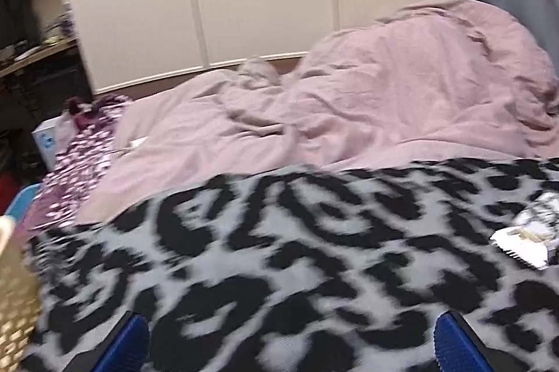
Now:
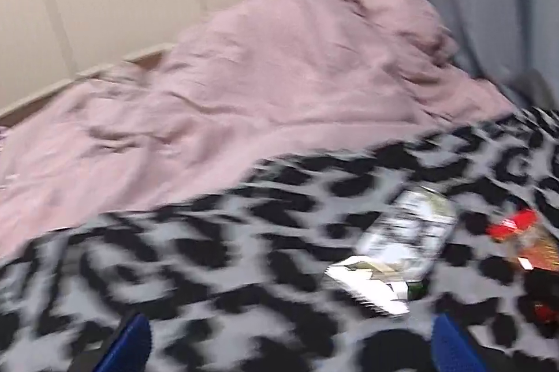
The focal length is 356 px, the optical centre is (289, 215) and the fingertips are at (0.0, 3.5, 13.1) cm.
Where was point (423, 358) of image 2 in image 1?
[557, 303]
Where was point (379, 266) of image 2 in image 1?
[530, 235]
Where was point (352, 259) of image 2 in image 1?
[512, 228]
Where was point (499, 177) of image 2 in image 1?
out of view
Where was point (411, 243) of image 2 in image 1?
[550, 224]
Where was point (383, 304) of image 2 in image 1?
[531, 261]
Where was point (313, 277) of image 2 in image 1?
[484, 236]
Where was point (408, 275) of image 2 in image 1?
[549, 245]
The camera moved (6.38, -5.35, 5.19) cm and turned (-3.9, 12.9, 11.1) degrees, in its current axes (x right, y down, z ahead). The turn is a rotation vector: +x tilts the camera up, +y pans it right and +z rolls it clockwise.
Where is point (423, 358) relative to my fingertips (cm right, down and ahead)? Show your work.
Same point in image 1: (557, 303)
Lens distortion: large, but it has little effect on this depth
Corrected for the turn = (557, 303) rotated by (3.9, -12.9, -11.1) degrees = (454, 230)
Disparity in y = 230 - 358 = -128 px
Pixels from centre = 230 - 215 = 15 px
Depth = (focal length * move down - pixels from centre * move ahead) / disparity = (356 * (-5.35) - 15 * 5.19) / (-128) = (-1904.6 - 77.85) / (-128) = -1982.45 / (-128) = 15.5 cm
Right of the camera: about 6.6 cm
Down from the camera: about 7.0 cm
From the fingertips = (right, down, depth) - fingertips = (6.6, 7.0, 15.5) - (0.0, 3.5, 13.1) = (6.6, 3.5, 2.4) cm
Would closing now pinch that exact spot? no
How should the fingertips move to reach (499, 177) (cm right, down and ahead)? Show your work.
Same point in image 1: out of view, so can't triangulate
Depth by eye: about 22.9 cm
Right of the camera: about 15.5 cm
Down from the camera: about -2.8 cm
From the fingertips = (right, down, depth) - fingertips = (15.5, -2.8, 22.9) - (0.0, 3.5, 13.1) = (15.5, -6.3, 9.8) cm
Would closing now pinch that exact spot? no
